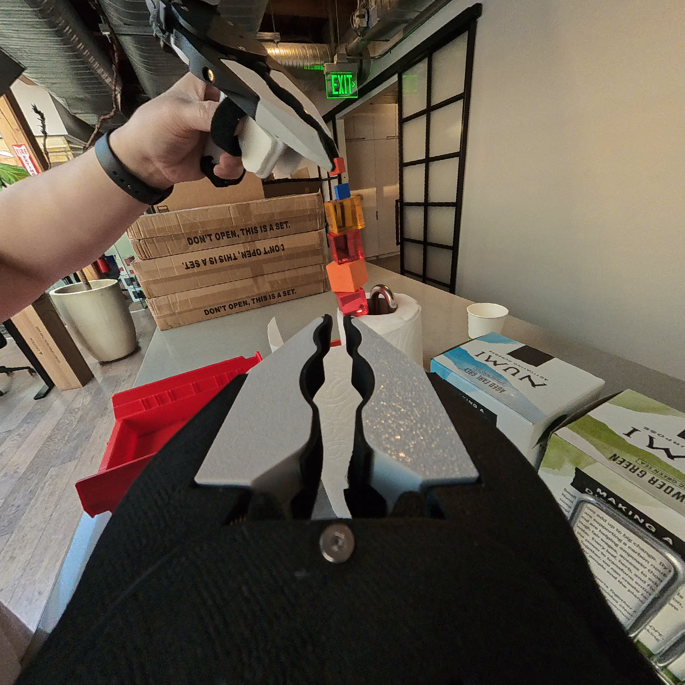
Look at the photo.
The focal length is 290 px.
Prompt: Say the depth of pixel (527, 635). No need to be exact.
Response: Looks like 0.04 meters.

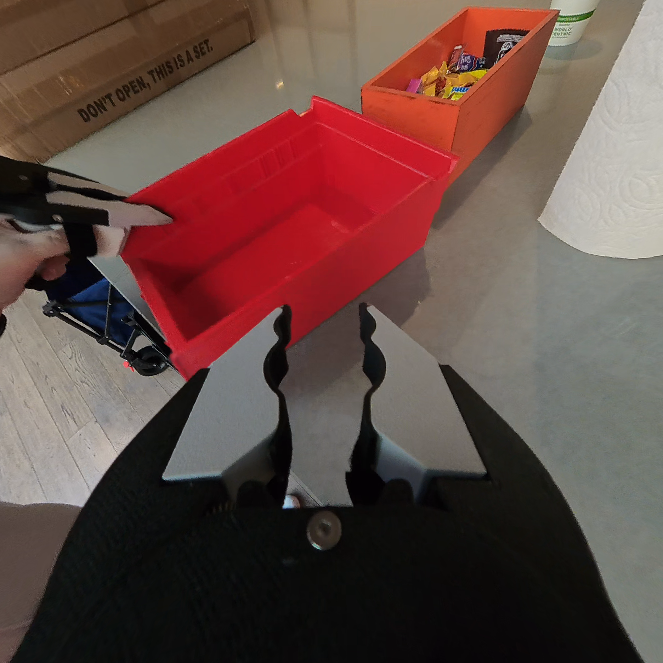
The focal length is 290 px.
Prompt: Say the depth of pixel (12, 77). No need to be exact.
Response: Looks like 0.51 meters.

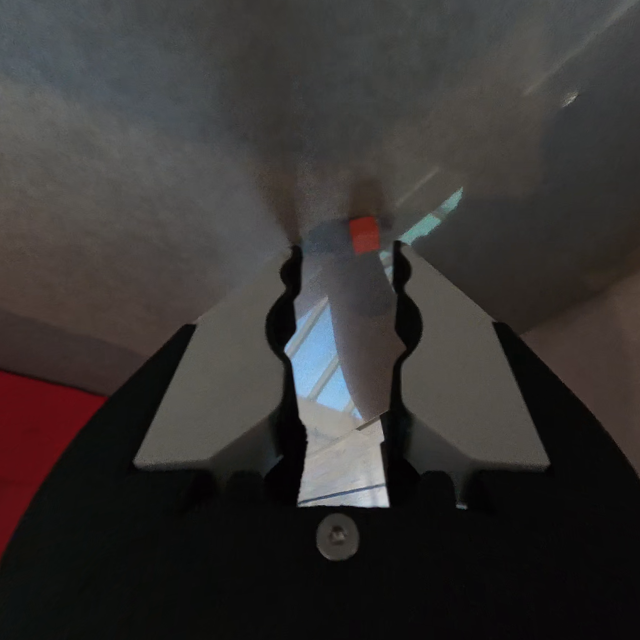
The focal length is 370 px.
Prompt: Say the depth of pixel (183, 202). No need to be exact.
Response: Looks like 0.14 meters.

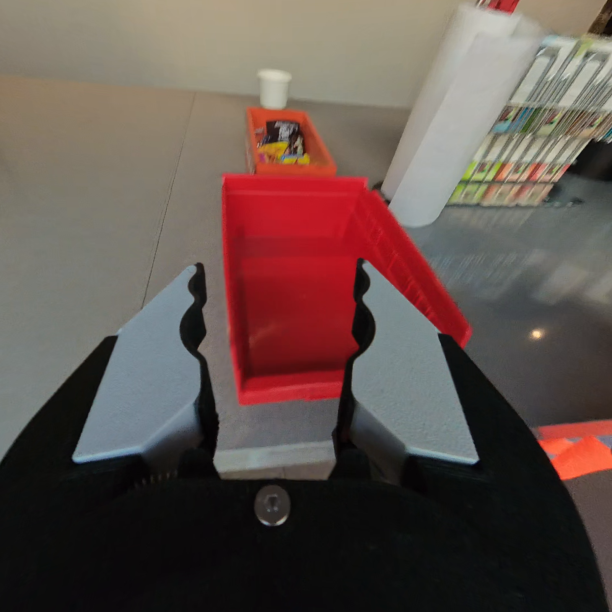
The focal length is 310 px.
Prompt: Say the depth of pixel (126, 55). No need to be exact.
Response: Looks like 1.80 meters.

